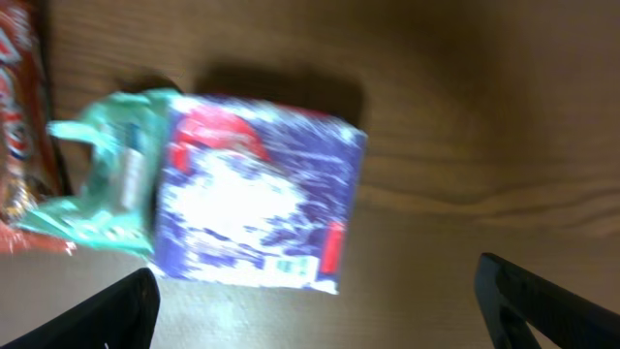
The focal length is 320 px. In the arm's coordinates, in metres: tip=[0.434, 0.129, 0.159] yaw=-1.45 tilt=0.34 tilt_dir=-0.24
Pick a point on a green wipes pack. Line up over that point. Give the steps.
Green wipes pack: pixel (100, 218)
Going straight down, the gripper lands at: (286, 210)
Offset right in the image ~ -0.118 m
Offset up in the image ~ -0.007 m
Image right, in the arm's axes = (cos(yaw), sin(yaw)) = (cos(-1.45), sin(-1.45)) = (0.121, -0.993)
Image up, in the arm's axes = (-sin(yaw), cos(yaw)) = (0.993, 0.121)
Move = offset right * image right + offset up * image up = -0.118 * (0.121, -0.993) + (-0.007) * (0.993, 0.121) = (-0.021, 0.116) m
Goal = tip + move = (0.434, 0.129) + (-0.021, 0.116) = (0.413, 0.245) m
Distance to move = sqrt((-0.021)**2 + 0.116**2) = 0.118 m
Lined up already (within 0.02 m)? 0.118 >= 0.02, so no
